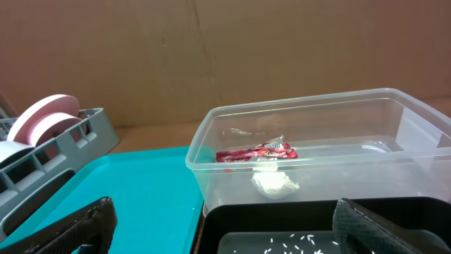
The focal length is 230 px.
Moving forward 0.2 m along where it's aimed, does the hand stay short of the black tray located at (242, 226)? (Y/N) N.
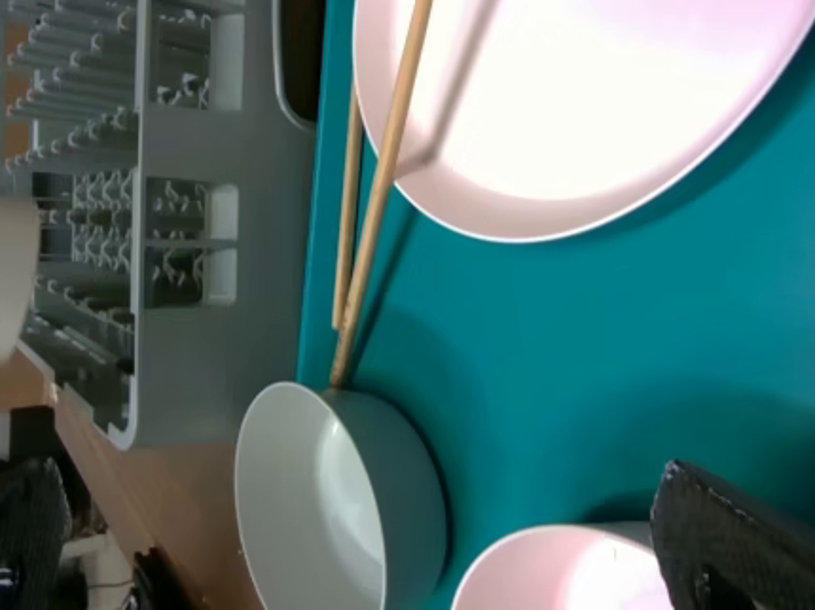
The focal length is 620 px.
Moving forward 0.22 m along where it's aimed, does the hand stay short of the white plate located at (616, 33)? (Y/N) N.
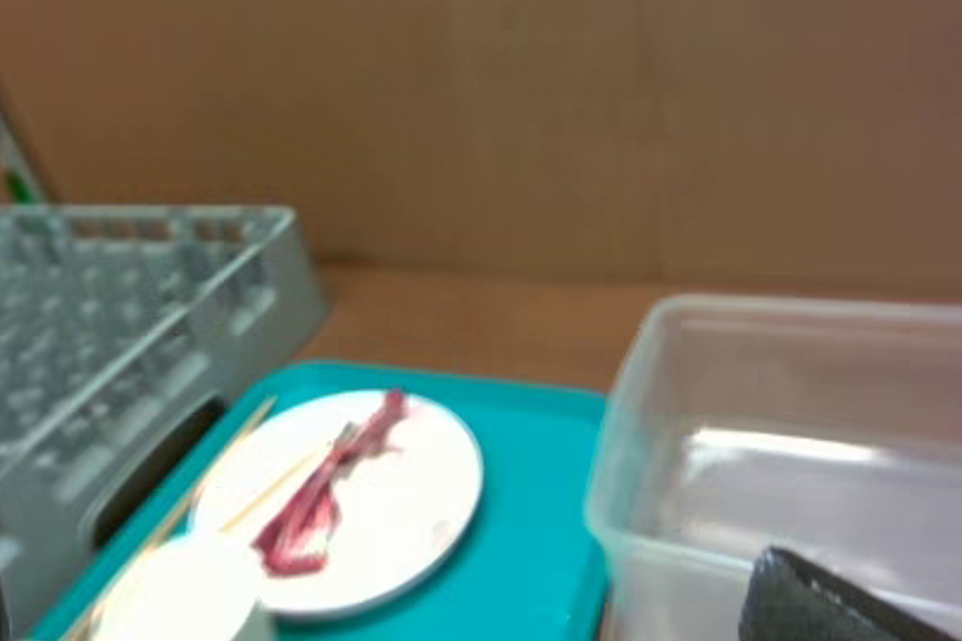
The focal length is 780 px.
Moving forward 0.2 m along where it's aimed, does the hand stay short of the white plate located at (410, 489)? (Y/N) Y.
